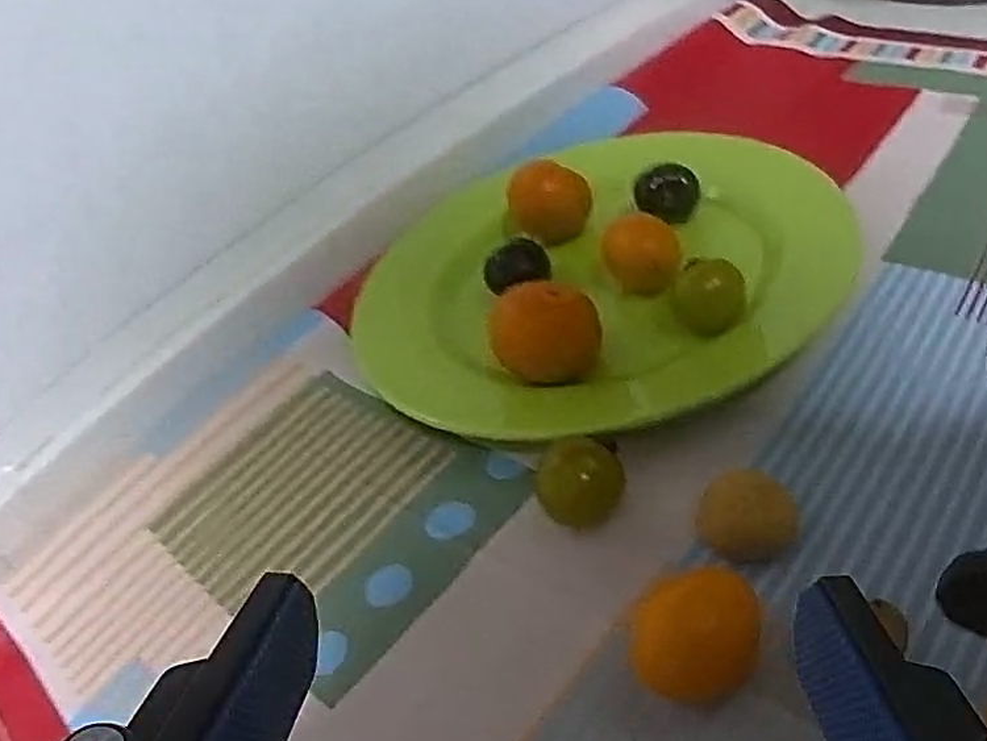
Tell me the width of the green fruit at (575,478) in the real world.
Approx. 2.7 centimeters
Which is nearer to the camera, would you say: the green fruit at (575,478) or the green plate?
The green fruit
What is the true 3D distance from the green fruit at (575,478) to the yellow fruit at (699,620)?
Approx. 6.9 centimeters
